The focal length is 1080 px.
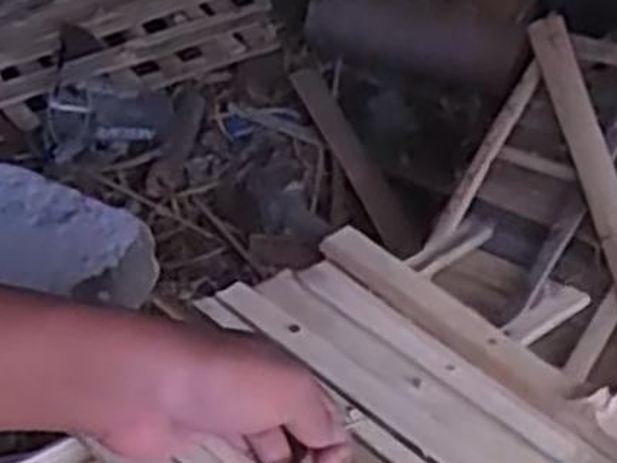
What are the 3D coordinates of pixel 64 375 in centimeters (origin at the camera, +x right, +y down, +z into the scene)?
(-9.9, 5.8, 43.1)

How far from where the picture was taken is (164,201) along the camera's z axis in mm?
1164

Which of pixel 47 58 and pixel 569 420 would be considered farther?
pixel 47 58

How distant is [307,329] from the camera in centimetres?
62.3

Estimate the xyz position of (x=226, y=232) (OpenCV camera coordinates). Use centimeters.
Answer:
(-8.7, 0.1, 114.9)

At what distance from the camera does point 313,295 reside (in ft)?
2.105

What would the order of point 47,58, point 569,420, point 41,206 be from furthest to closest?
point 47,58
point 41,206
point 569,420

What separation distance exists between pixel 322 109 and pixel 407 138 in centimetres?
10.6

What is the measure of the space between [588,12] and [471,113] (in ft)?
0.726

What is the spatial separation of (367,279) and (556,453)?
0.501 feet

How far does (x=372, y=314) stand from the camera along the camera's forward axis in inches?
25.31

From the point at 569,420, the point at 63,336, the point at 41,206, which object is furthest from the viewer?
the point at 41,206

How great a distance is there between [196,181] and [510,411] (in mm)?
685

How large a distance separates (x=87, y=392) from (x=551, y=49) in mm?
697

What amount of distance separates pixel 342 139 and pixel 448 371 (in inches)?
26.97

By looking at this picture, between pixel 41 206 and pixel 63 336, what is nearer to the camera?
pixel 63 336

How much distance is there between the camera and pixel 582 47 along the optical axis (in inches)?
40.24

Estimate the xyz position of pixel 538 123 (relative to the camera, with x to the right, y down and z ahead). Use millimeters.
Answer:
(207, -97, 1027)

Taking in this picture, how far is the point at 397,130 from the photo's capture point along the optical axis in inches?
50.80

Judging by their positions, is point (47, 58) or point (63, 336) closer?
point (63, 336)

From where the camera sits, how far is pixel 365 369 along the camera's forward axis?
610 millimetres

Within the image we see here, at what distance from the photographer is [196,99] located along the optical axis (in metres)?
1.276

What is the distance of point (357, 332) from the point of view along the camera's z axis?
630 millimetres
